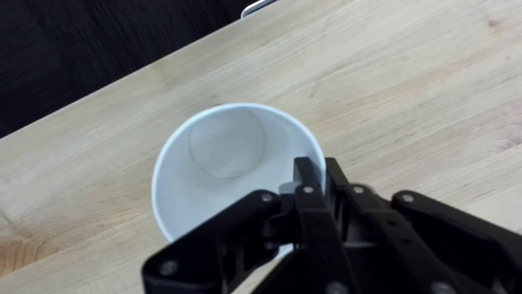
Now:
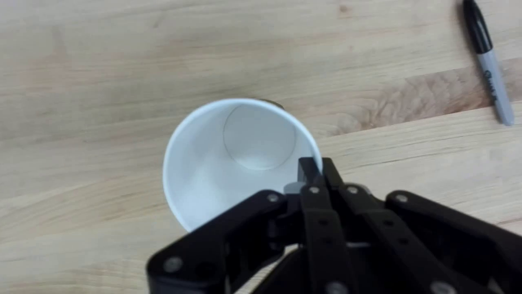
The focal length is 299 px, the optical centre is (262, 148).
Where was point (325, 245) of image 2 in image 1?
on the gripper
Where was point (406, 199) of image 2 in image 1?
on the gripper
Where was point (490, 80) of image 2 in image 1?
out of view
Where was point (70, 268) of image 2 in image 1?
out of view
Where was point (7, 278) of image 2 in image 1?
out of view
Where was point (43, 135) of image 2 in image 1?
hidden
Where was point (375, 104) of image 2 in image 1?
out of view
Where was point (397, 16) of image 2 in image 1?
out of view
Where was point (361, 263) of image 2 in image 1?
on the gripper
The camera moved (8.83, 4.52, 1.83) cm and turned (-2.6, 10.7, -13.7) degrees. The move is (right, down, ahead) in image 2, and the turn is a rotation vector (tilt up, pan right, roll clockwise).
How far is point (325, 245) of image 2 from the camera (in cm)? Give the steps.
Same point in image 1: it moves with the camera, so can't triangulate
Estimated depth ≈ 8.7 cm
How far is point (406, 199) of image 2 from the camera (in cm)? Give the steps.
Same point in image 1: it moves with the camera, so can't triangulate
Estimated depth ≈ 11.8 cm
